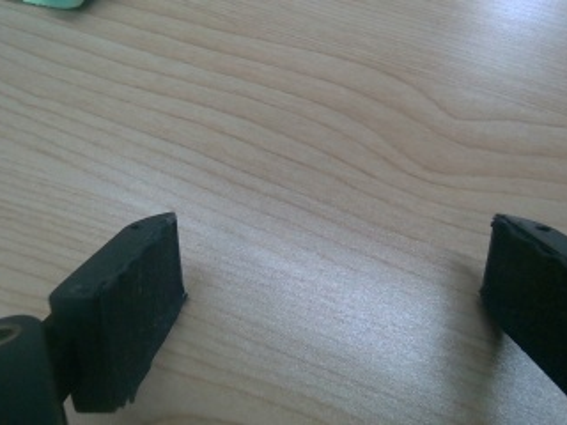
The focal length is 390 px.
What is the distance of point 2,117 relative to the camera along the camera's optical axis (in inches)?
5.34

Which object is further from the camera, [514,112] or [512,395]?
[514,112]

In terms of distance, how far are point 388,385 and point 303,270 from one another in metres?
0.035

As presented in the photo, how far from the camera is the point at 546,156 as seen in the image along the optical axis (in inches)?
4.71

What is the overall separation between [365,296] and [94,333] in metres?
0.065

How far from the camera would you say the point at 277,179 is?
119 mm

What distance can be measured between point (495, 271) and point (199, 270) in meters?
0.074

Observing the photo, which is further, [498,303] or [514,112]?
[514,112]

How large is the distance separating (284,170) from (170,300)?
52 millimetres

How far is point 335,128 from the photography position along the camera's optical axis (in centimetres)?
12.8

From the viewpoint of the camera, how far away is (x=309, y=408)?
8.9cm

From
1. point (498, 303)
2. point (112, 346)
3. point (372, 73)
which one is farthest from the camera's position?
point (372, 73)

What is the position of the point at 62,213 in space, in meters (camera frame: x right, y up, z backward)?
(-0.066, 0.000, -0.117)

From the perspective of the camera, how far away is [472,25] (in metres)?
0.151

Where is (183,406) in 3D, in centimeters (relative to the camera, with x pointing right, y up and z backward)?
(-2.3, -4.5, -9.0)

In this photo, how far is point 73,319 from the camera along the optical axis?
61mm

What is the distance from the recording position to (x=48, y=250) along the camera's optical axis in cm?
11.1

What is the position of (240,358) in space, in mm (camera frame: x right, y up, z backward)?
(-11, -36, -95)

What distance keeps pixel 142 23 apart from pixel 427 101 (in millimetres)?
117

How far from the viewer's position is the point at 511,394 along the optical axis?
0.088 metres

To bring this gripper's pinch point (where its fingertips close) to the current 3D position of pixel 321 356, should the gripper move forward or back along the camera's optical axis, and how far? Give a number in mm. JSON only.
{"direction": "back", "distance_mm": 18}

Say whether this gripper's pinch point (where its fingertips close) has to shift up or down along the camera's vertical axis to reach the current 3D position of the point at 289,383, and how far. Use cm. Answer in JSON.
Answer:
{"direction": "down", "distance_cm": 3.2}

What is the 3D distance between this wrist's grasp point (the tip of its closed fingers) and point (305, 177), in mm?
22

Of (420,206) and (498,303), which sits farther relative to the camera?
(420,206)

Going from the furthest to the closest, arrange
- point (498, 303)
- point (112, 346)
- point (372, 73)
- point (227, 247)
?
point (372, 73), point (227, 247), point (498, 303), point (112, 346)

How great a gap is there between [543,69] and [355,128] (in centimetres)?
7.7

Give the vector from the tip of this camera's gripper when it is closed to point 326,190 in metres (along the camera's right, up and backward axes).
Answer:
(0.000, 0.015, -0.005)
